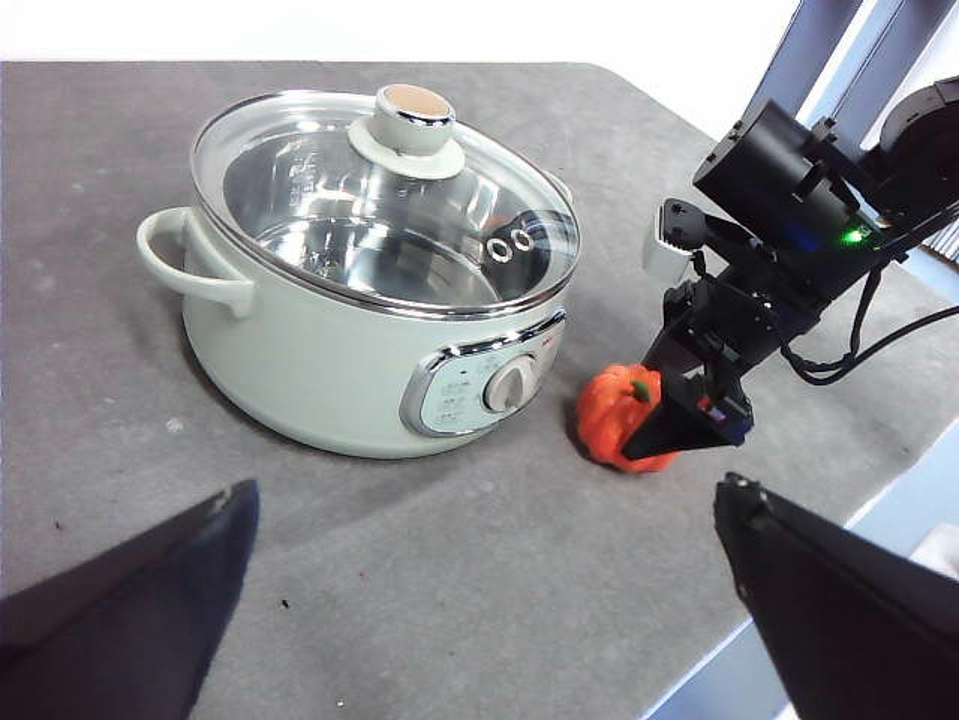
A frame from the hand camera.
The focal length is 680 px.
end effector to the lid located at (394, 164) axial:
28.8 cm
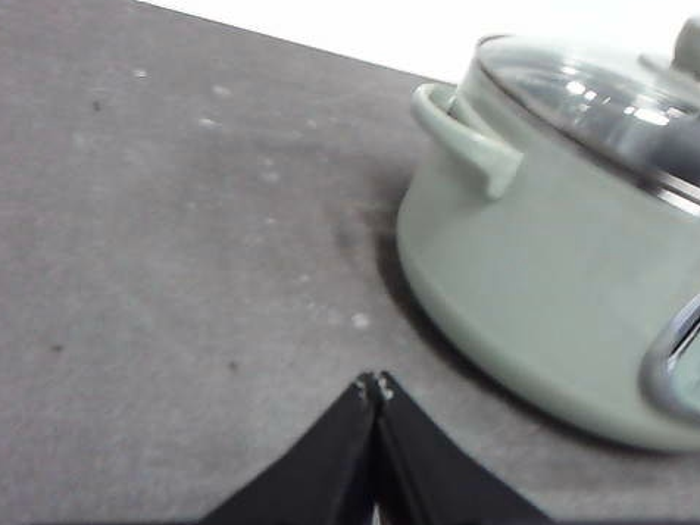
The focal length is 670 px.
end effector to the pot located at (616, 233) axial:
15.3 cm
